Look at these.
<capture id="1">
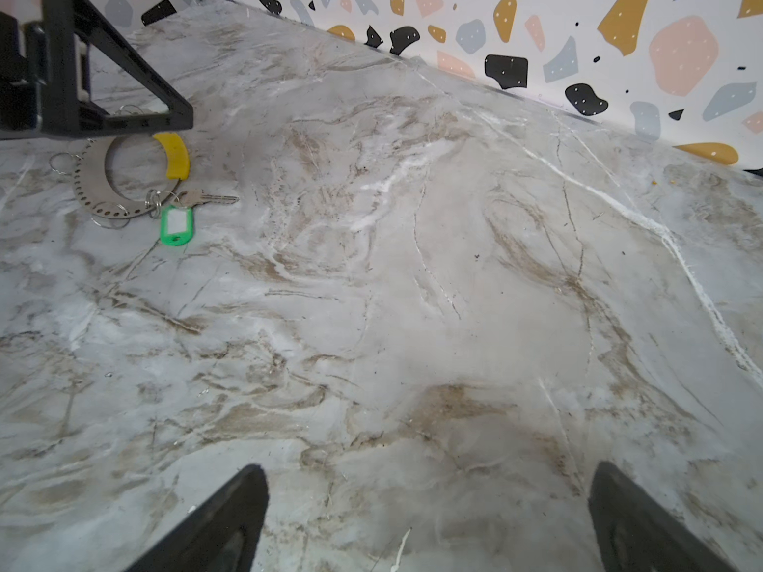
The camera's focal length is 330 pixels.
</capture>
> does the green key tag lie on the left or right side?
Left.
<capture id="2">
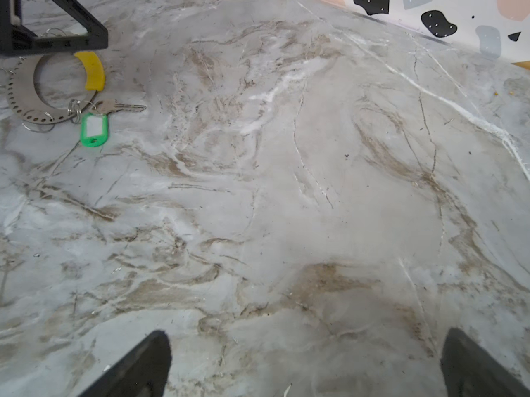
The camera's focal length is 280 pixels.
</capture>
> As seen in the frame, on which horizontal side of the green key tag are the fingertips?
Right.
